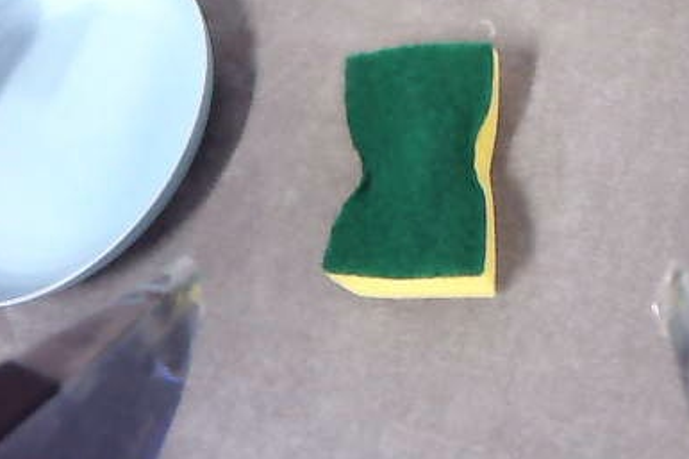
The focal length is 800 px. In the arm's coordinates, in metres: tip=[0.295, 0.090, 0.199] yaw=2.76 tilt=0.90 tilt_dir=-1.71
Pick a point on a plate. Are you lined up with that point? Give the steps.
Plate: pixel (31, 134)
Where the gripper would land if lowered vertically: (580, 439)
Gap right in the picture: about -0.278 m
Gap up in the picture: about 0.160 m
Picture right, in the arm's axes = (cos(yaw), sin(yaw)) = (cos(2.76), sin(2.76)) = (-0.928, 0.372)
Picture up, in the arm's axes = (-sin(yaw), cos(yaw)) = (-0.372, -0.928)
Move = gap right * picture right + gap up * picture up = -0.278 * (-0.928, 0.372) + 0.160 * (-0.372, -0.928) = (0.198, -0.252) m
New position = tip + move = (0.295, 0.090) + (0.198, -0.252) = (0.493, -0.162) m
Distance to move = sqrt(0.198^2 + (-0.252)^2) = 0.320 m
Lined up (within 0.02 m)? 0.320 >= 0.02, so no
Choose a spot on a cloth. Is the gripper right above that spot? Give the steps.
Cloth: pixel (416, 166)
Where the gripper would land if lowered vertically: (580, 439)
Gap right in the picture: about -0.052 m
Gap up in the picture: about 0.097 m
Picture right, in the arm's axes = (cos(yaw), sin(yaw)) = (cos(2.76), sin(2.76)) = (-0.928, 0.372)
Picture up, in the arm's axes = (-sin(yaw), cos(yaw)) = (-0.372, -0.928)
Move = gap right * picture right + gap up * picture up = -0.052 * (-0.928, 0.372) + 0.097 * (-0.372, -0.928) = (0.012, -0.109) m
New position = tip + move = (0.295, 0.090) + (0.012, -0.109) = (0.307, -0.019) m
Distance to move = sqrt(0.012^2 + (-0.109)^2) = 0.110 m
Lined up (within 0.02 m)? 0.110 >= 0.02, so no
